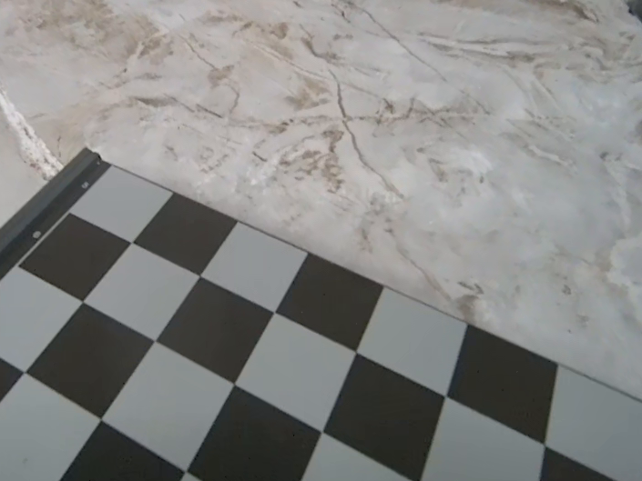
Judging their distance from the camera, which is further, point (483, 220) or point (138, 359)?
point (483, 220)

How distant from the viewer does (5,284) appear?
0.605 feet

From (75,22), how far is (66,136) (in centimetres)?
10.4

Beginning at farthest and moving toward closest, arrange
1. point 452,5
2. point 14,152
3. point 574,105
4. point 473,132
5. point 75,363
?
point 452,5 > point 574,105 > point 473,132 > point 14,152 > point 75,363

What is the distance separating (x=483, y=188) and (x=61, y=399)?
0.212 m

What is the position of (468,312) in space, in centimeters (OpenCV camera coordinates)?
(5.5, 2.6, 25.5)

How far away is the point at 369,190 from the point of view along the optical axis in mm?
290

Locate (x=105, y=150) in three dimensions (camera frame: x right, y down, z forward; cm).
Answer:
(-10.6, -4.1, 28.2)

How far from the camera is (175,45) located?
1.133ft

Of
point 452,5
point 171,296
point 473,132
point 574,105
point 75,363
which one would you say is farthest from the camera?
point 452,5

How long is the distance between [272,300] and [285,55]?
195mm

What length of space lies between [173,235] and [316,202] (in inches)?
3.50

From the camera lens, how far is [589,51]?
0.394m

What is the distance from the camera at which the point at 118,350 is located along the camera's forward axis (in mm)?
177

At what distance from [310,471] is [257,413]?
2.0 cm

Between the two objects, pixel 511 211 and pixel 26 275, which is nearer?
pixel 26 275

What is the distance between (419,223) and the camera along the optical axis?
28.3 centimetres

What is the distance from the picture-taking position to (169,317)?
187 mm

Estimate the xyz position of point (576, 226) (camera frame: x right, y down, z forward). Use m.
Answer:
(0.110, -0.007, 0.295)

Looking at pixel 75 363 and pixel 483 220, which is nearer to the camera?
pixel 75 363

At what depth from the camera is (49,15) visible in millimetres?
349

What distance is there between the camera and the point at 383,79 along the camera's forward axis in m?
0.349

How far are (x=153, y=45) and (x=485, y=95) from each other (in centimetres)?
18.9
